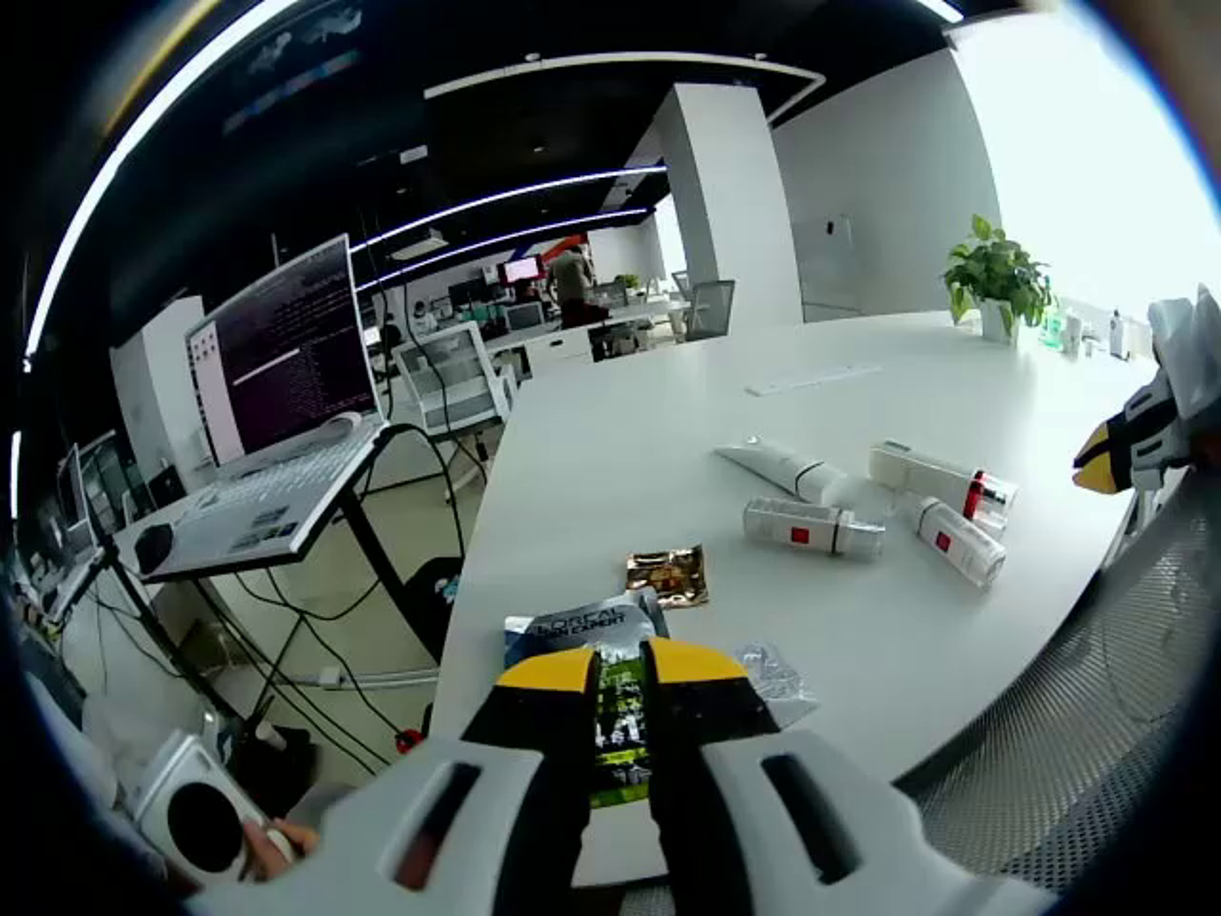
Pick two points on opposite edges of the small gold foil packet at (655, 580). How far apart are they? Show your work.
Physical size ≈ 6.4 cm
Opposite edges: (624, 584), (704, 575)
Apparent size = sqrt((704 - 624)^2 + (584 - 575)^2) = 81 px
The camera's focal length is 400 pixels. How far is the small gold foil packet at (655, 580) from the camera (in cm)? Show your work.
Distance = focal length * physical size / apparent size = 400 * 6.4 / 81 = 31.6 cm
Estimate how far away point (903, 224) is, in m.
2.082
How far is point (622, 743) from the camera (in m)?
0.184
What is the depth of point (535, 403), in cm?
89.5
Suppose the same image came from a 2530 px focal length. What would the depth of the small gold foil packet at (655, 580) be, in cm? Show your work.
Distance = focal length * physical size / apparent size = 2530 * 6.4 / 81 = 199.9 cm
